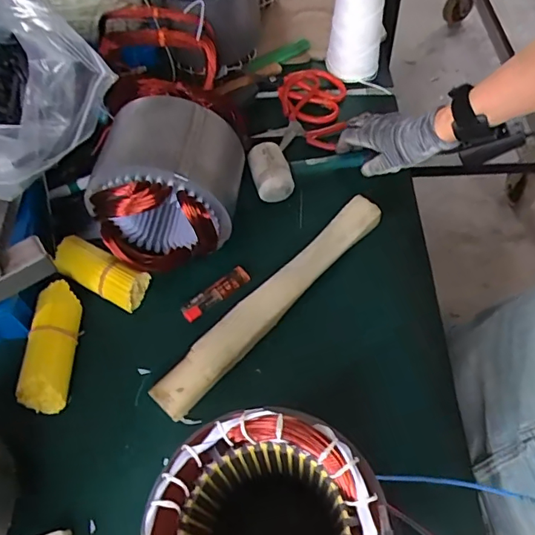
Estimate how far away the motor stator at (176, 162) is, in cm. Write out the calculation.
Endpoints: (163, 80), (163, 272)
Physical span ≈ 21.2 cm
Span in pixels = 272 - 80 = 192 px
Focal length ≈ 480 px
Depth = focal length * physical span / span in pixels = 480 * 21.2 / 192 = 53.0 cm
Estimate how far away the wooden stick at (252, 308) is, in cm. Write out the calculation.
Endpoints: (370, 200), (161, 409)
Physical span ≈ 32.7 cm
Span in pixels = sqrt((370 - 161)^2 + (409 - 200)^2) = 296 px
Depth = focal length * physical span / span in pixels = 480 * 32.7 / 296 = 53.0 cm
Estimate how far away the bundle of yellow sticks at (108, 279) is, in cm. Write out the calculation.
Endpoints: (56, 250), (144, 296)
Physical span ≈ 11.4 cm
Span in pixels = sqrt((144 - 56)^2 + (296 - 250)^2) = 99 px
Depth = focal length * physical span / span in pixels = 480 * 11.4 / 99 = 55.3 cm
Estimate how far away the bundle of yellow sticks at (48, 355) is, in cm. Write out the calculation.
Endpoints: (66, 281), (37, 412)
Physical span ≈ 14.2 cm
Span in pixels = sqrt((66 - 37)^2 + (412 - 281)^2) = 134 px
Depth = focal length * physical span / span in pixels = 480 * 14.2 / 134 = 50.9 cm
